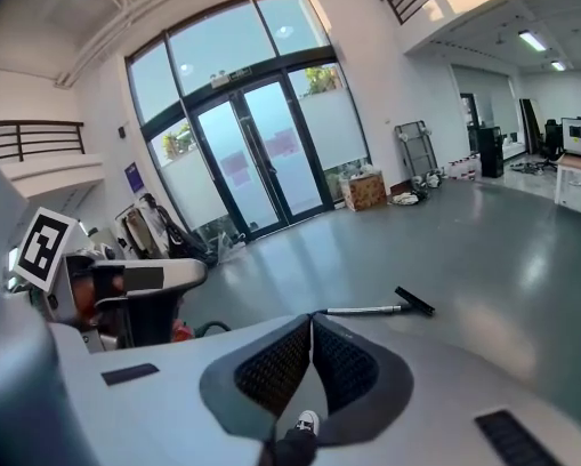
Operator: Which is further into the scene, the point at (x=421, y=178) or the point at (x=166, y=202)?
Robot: The point at (x=166, y=202).
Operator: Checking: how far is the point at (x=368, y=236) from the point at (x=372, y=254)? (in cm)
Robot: Approximately 33 centimeters.
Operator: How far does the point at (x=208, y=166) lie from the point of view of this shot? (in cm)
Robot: Approximately 256 centimeters.
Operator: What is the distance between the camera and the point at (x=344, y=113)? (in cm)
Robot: Approximately 236 centimeters.
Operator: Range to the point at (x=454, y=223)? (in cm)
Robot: Approximately 123 centimeters.
